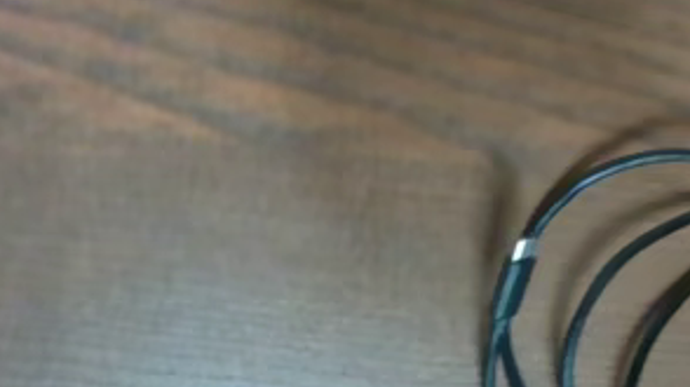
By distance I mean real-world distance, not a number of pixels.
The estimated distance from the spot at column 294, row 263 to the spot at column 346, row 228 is 2.0 centimeters.
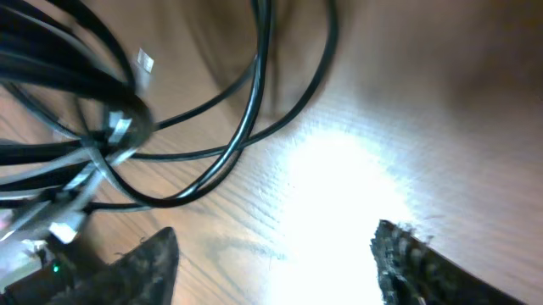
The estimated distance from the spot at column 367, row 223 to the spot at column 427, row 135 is 6.0 centimeters.
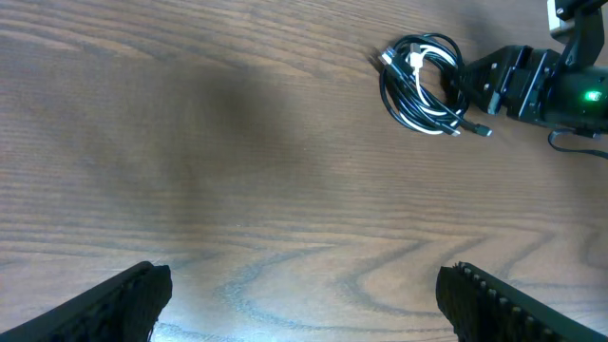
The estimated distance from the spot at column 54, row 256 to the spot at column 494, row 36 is 57.5 centimeters.
